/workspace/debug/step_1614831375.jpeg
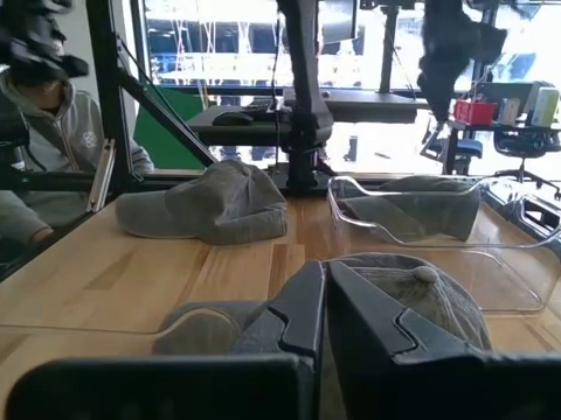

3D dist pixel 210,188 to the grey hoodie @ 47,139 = 43.9 in.
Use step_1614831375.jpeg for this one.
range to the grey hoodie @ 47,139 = 54.2 in.
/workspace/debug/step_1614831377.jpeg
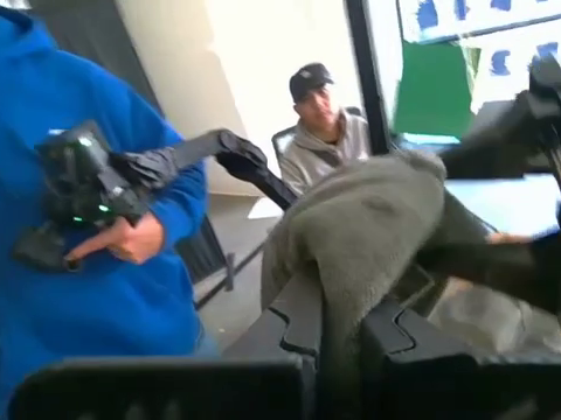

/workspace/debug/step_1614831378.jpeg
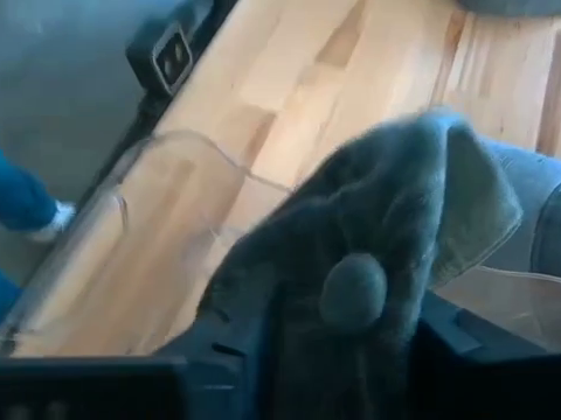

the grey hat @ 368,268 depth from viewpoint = 3.1 in.
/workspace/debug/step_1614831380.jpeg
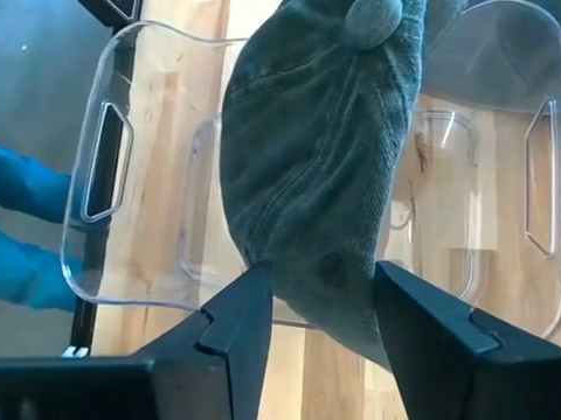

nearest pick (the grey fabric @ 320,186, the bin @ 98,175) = The grey fabric.
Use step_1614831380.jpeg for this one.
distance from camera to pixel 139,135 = 13.6 in.
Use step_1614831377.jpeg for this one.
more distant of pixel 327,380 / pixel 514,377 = Pixel 327,380.
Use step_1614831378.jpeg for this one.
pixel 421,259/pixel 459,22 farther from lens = Pixel 459,22.
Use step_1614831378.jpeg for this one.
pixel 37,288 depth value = 11.0 in.
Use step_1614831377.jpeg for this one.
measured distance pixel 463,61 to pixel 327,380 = 116.3 in.
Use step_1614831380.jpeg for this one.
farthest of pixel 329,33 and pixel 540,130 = Pixel 540,130.
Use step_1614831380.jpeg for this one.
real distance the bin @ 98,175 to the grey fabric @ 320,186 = 11.6 in.
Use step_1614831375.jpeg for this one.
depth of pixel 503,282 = 17.8 in.
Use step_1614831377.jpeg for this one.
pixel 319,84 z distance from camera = 51.5 in.
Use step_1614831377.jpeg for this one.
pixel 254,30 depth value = 100.9 in.
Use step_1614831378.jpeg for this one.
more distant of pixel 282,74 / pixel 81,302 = Pixel 282,74.
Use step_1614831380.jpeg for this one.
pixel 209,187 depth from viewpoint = 12.5 in.
